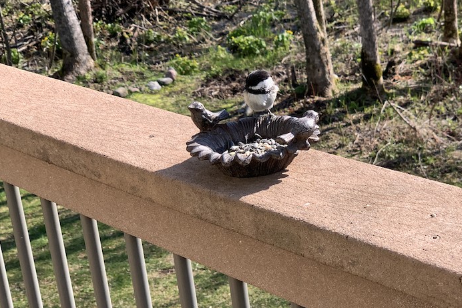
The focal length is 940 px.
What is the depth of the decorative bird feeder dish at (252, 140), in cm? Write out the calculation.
Edge pixels: (187, 151), (320, 132)
Physical size: about 17.3 cm
Size in pixels = sqrt((320 - 187)^2 + (151 - 132)^2) = 134 px
Distance from the camera = focal length * physical size / size in pixels = 940 * 17.3 / 134 = 121.4 cm
